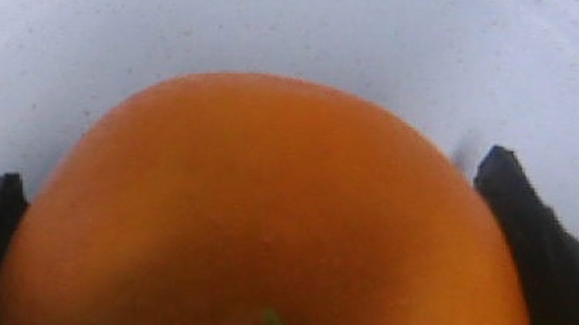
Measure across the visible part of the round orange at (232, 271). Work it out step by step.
Physical span ~ 6.3 cm
Edge pixels: (0, 271), (515, 271)
Apparent span = 515 - 0 = 515 px
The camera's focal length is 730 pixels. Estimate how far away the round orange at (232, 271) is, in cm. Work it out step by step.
Distance = focal length * physical span / apparent span = 730 * 6.3 / 515 = 8.9 cm
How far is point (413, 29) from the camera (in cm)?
15.9
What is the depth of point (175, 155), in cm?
8.7
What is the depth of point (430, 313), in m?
0.079
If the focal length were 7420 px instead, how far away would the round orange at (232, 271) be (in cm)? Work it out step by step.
Distance = focal length * physical span / apparent span = 7420 * 6.3 / 515 = 90.8 cm
